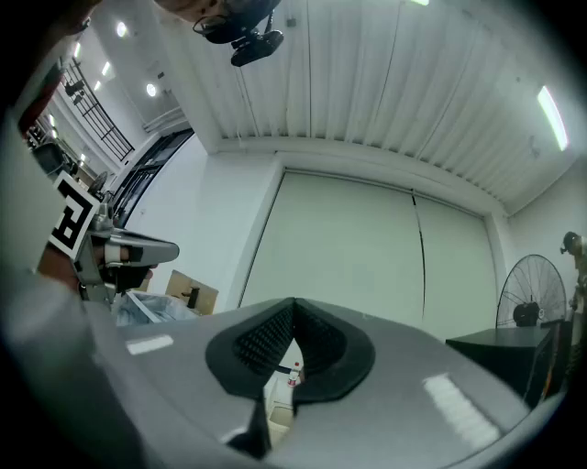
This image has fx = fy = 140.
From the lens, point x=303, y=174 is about 67.5 inches away.
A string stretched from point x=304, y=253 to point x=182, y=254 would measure 47.8 inches.
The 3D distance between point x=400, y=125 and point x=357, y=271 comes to 66.3 inches.
